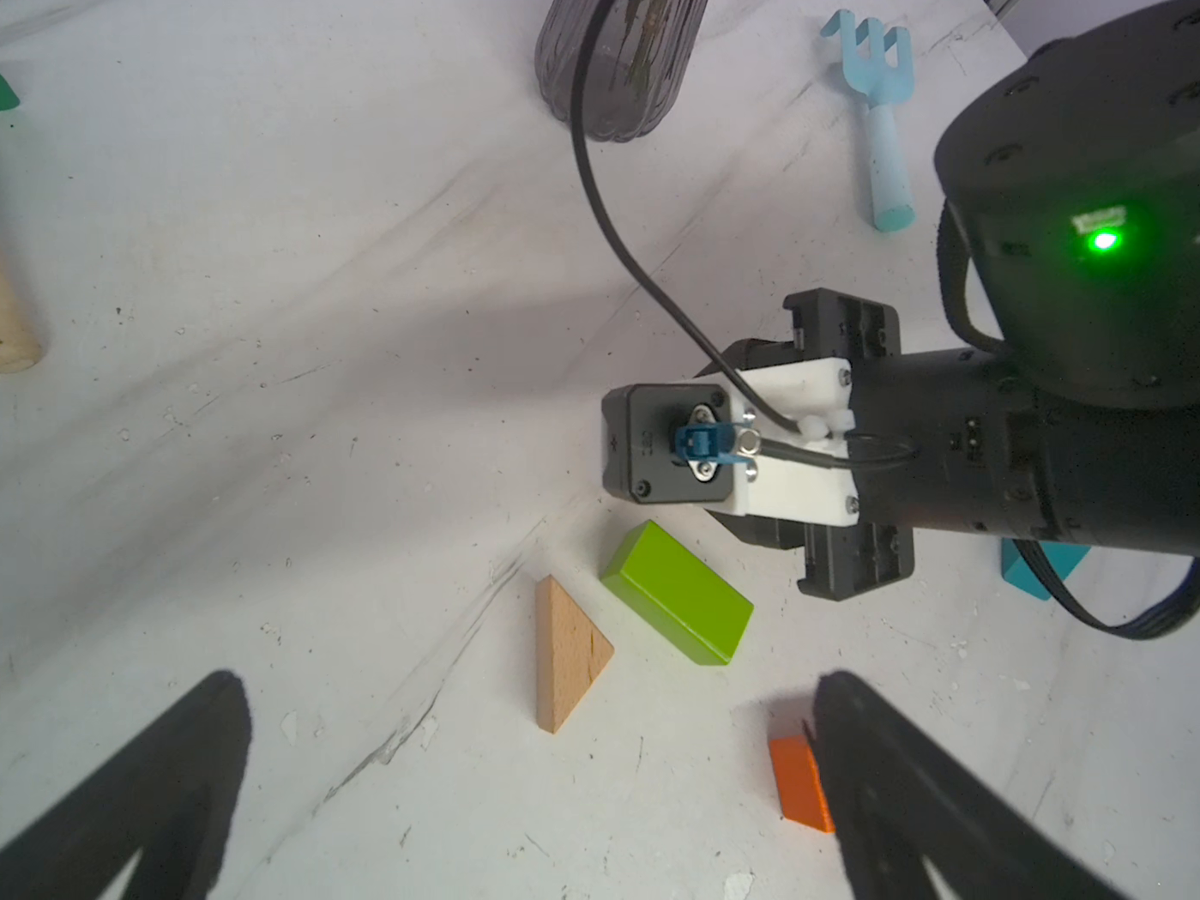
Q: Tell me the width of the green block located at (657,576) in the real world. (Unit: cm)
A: 3.6 cm
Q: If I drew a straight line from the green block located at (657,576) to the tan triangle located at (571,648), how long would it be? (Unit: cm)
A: 5.0 cm
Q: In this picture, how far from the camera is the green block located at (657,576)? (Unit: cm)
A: 26.3 cm
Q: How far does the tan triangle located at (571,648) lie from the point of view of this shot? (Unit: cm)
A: 24.3 cm
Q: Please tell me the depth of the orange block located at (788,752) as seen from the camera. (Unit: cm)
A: 26.3 cm
